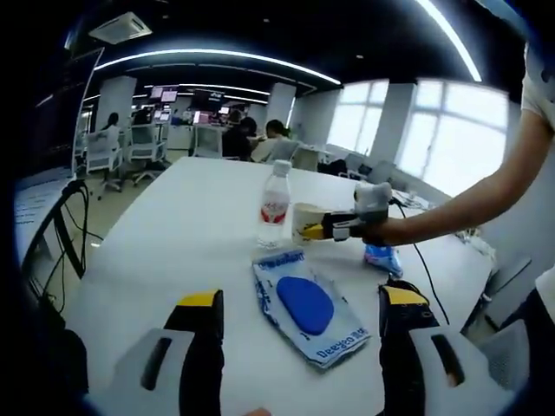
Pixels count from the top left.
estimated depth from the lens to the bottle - 325 mm
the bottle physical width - 48 mm
